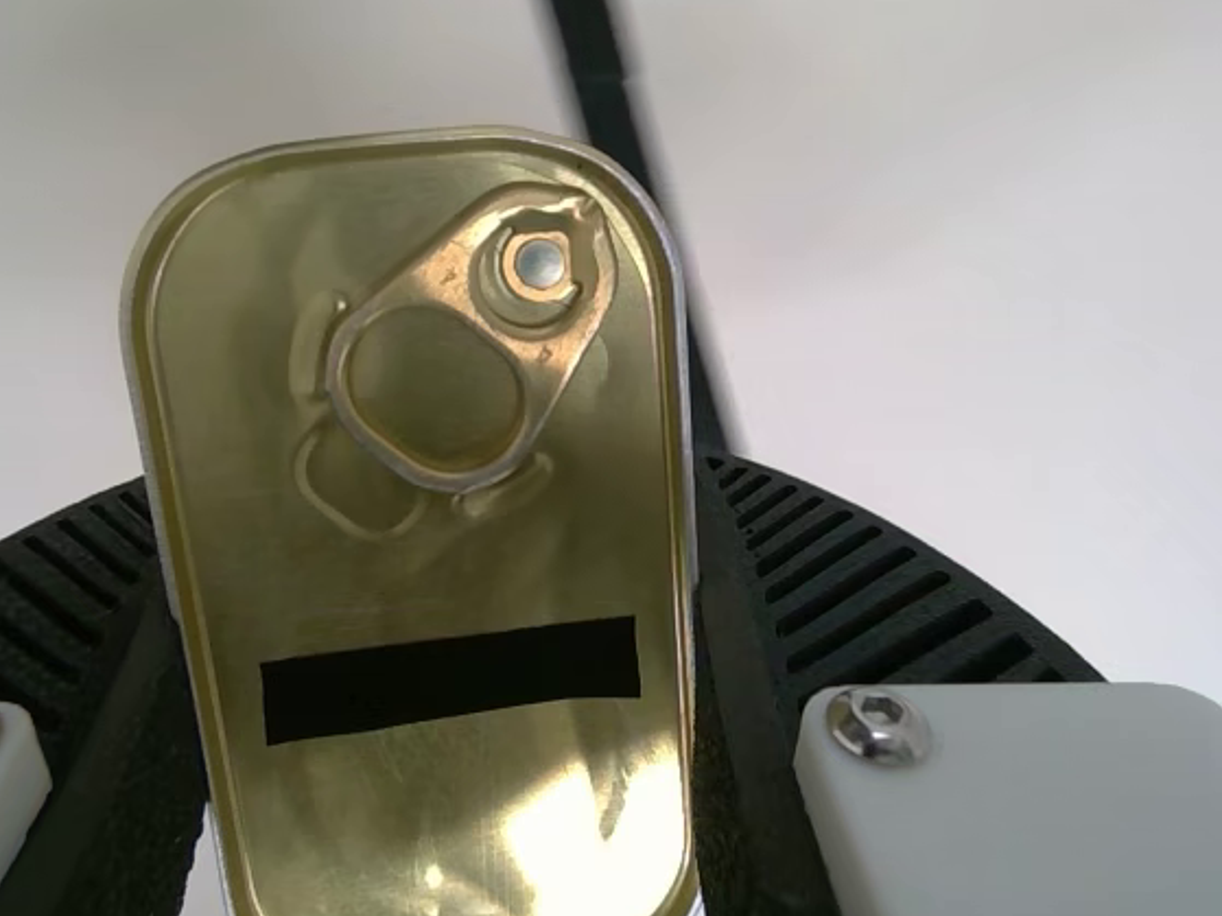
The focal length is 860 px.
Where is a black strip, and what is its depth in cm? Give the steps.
Pixel: (385, 687)
Opposite edges: (264, 703), (637, 654)
Size in the image = √((637 - 264)² + (703 - 654)²) = 376 px
Real size ≈ 3.8 cm
Distance = focal length × real size / size in the image = 860 × 3.8 / 376 = 8.7 cm
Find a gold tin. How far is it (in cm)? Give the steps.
Pixel: (405, 344)
Opposite edges: (163, 550), (691, 528)
Size in the image = √((691 - 163)² + (550 - 528)²) = 528 px
Real size ≈ 5.3 cm
Distance = focal length × real size / size in the image = 860 × 5.3 / 528 = 8.6 cm
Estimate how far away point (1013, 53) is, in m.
0.22
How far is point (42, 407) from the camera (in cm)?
24.3
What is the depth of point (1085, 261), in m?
0.23
